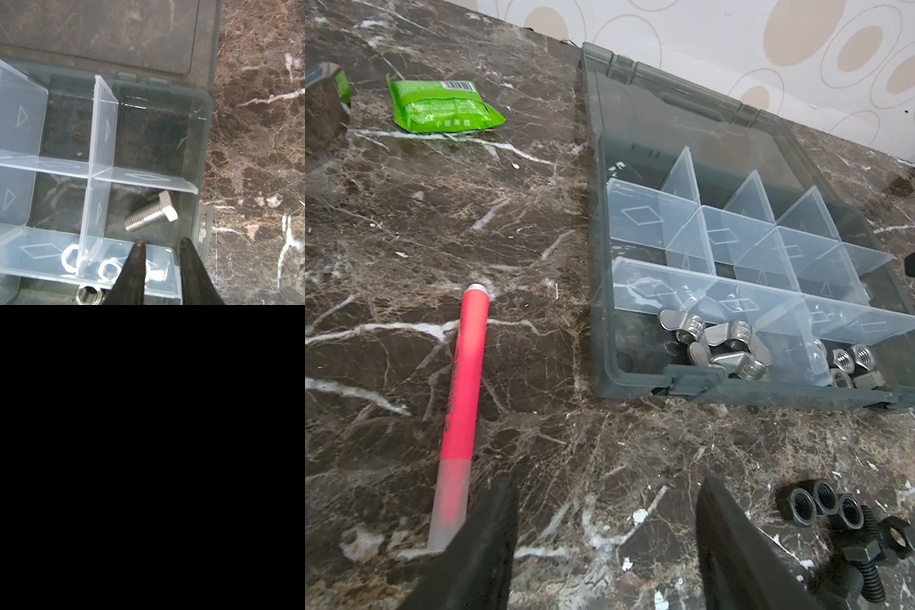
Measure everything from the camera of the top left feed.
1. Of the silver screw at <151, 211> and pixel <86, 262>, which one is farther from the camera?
The silver screw at <151, 211>
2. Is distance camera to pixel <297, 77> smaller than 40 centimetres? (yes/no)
Yes
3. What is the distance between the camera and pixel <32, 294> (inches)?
About 6.9 inches
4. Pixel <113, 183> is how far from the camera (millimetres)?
About 172 millimetres
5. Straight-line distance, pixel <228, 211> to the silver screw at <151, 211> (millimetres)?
About 81 millimetres
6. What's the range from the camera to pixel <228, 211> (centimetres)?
About 17.0 centimetres
